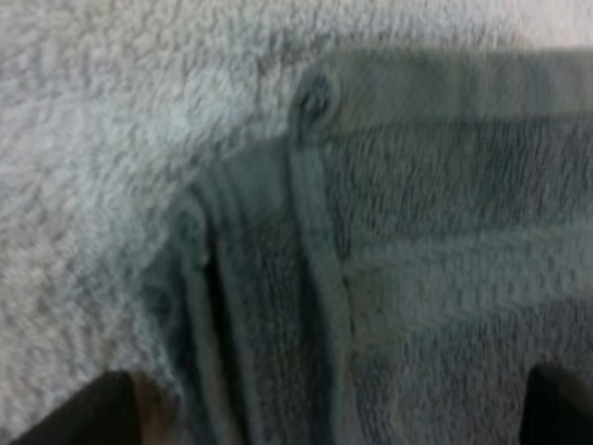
### What is the depth value of the point at <434, 168>? (in mm) No need to be exact. Don't use digits.
one hundred twenty millimetres

### distance from camera to the point at <416, 225>? (in mm) No need to be exact. Don't use digits.
one hundred twenty millimetres

### Can you estimate how far the point at <376, 236> is from the point at <482, 183>? (in mm) No need to be exact. Don't use digits.
thirty millimetres

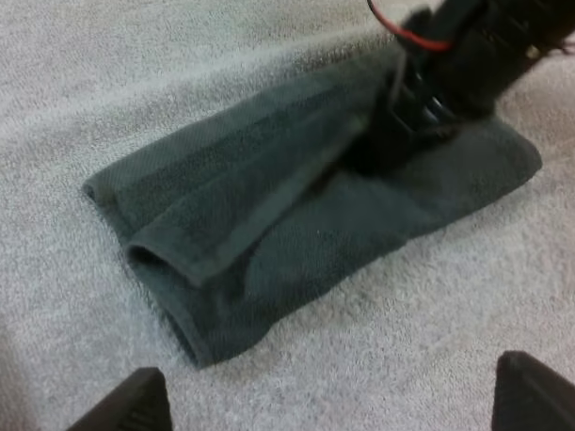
### What is the depth value of the point at <200, 414>? (in mm) No need to be exact. Don't use digits.
two hundred eighty-seven millimetres

### distance from camera to the point at <536, 5>? (in mm) No need to be exact. Don't use digits.
two hundred forty-three millimetres

### Can you estimate how far the point at <463, 259> is from the point at <536, 270>? (in mm) No need to be exact. Don't use digits.
fifty-four millimetres

